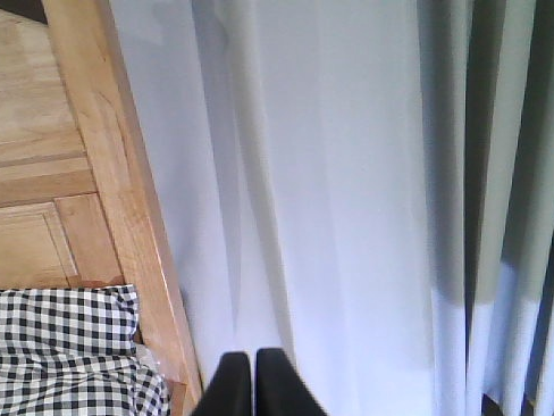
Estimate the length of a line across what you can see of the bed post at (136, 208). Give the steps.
True span ~ 7.3 cm
Opposite edges: (107, 217), (158, 203)
Span in the image = sqrt((158 - 107)**2 + (217 - 203)**2) = 53 px
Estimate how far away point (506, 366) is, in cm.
117.3
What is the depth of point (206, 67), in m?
0.829
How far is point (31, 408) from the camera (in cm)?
69.1
